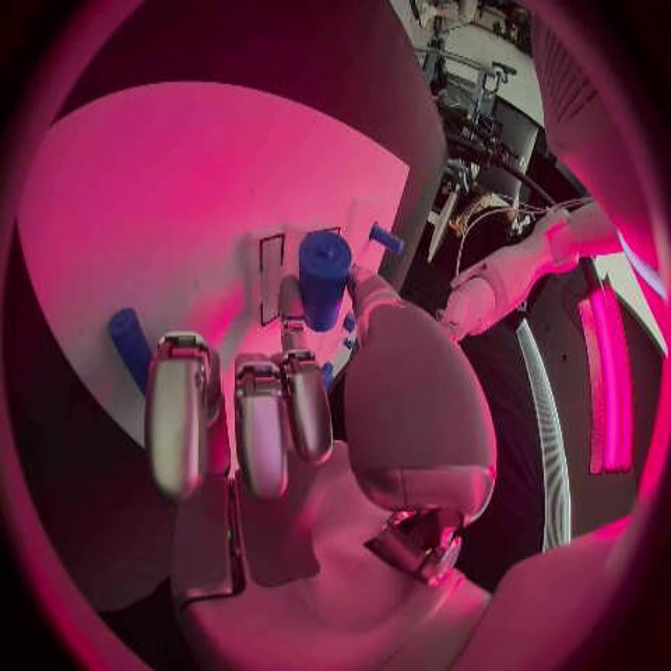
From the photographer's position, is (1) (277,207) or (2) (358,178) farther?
(2) (358,178)

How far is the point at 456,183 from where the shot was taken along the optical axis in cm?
102.0

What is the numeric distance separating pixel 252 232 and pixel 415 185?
0.349 meters

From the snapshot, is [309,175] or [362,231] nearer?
[309,175]

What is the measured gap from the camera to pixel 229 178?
0.245ft

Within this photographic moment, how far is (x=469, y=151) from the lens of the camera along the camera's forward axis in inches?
14.86

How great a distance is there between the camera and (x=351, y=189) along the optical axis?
0.159m

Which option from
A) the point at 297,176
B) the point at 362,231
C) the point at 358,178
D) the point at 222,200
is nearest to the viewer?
the point at 222,200

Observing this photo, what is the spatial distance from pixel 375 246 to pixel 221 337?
23.6 centimetres

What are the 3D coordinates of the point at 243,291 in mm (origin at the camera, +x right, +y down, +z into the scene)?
(-58, -23, 118)

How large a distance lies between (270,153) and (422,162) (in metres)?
0.346

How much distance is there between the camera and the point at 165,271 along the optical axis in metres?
0.069

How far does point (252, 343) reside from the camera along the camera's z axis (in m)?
0.149

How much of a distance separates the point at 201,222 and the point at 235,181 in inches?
0.96

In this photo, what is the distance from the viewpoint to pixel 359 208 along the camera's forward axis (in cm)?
18.6

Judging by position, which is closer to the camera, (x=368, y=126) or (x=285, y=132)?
(x=285, y=132)

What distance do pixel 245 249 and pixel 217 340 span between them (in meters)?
0.053

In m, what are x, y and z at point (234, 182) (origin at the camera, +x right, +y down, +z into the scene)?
(-0.049, -0.063, 0.078)

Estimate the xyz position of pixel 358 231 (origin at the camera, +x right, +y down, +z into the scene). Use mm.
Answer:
(33, -96, 205)

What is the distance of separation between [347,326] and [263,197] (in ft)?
0.712

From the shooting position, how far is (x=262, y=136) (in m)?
0.075

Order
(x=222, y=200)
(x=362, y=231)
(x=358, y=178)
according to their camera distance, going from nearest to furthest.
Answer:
(x=222, y=200), (x=358, y=178), (x=362, y=231)

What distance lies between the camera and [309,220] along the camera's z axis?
137 millimetres
